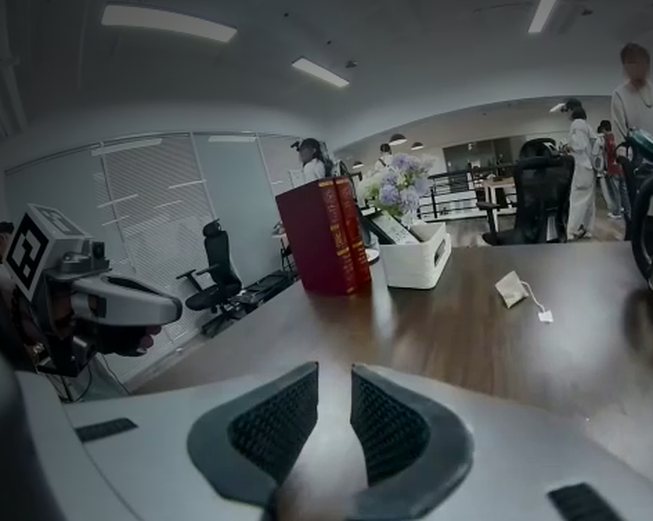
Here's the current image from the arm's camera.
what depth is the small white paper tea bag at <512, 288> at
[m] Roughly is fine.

0.28 meters.

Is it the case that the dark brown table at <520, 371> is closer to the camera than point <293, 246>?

Yes.

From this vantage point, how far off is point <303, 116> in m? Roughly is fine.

3.84 meters.

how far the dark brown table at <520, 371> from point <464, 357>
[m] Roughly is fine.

0.07 meters.

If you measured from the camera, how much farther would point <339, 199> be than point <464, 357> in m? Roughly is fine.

0.24 meters.

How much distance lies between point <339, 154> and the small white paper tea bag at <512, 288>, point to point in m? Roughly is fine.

5.07 meters.

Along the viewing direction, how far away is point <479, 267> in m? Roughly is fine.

0.43 meters.

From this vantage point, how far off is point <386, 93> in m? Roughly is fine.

3.31 meters.

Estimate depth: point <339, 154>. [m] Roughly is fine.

4.65 meters.

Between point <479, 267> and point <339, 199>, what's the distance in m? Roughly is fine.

0.37 meters.

